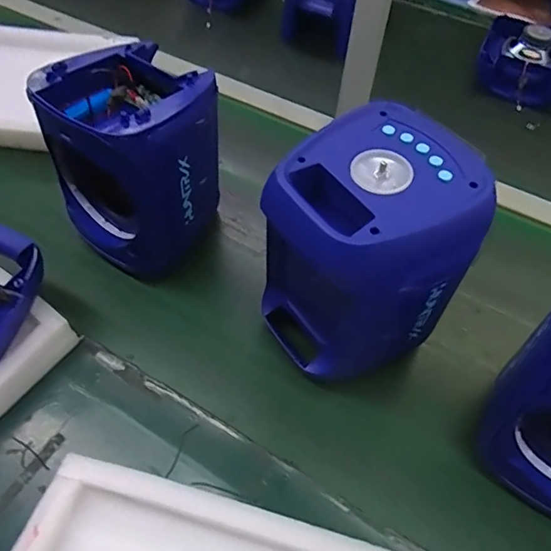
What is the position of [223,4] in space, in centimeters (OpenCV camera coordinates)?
(-12.0, -62.4, 111.2)

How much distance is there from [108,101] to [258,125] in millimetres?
250

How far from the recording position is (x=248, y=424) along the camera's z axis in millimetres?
519

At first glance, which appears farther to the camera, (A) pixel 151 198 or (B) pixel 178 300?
(B) pixel 178 300

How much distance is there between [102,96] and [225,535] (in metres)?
0.474

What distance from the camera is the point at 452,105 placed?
1.007 metres

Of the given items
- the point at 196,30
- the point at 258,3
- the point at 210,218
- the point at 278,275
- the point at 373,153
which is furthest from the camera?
the point at 258,3

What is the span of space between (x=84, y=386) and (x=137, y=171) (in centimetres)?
24.0

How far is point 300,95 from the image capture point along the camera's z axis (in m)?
1.035

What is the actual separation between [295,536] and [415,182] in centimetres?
32.6

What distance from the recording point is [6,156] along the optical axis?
78.6 centimetres

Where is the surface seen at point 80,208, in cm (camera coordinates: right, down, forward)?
(-25.3, -8.6, 62.6)

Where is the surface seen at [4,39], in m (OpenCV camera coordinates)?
(-0.514, -0.448, 0.918)

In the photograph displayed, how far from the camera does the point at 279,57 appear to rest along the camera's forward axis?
100.2cm

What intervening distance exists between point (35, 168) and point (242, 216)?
0.343m

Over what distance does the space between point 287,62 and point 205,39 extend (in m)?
0.193

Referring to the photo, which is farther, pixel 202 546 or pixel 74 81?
pixel 74 81

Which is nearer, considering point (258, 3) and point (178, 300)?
point (178, 300)

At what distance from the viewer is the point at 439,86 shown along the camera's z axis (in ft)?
3.423

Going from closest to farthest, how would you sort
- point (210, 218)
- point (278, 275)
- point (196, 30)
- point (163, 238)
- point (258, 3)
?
1. point (278, 275)
2. point (163, 238)
3. point (210, 218)
4. point (196, 30)
5. point (258, 3)

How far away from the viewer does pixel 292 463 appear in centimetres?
49.8

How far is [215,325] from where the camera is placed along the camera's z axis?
59.7cm

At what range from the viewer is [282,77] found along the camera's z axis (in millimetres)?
1019
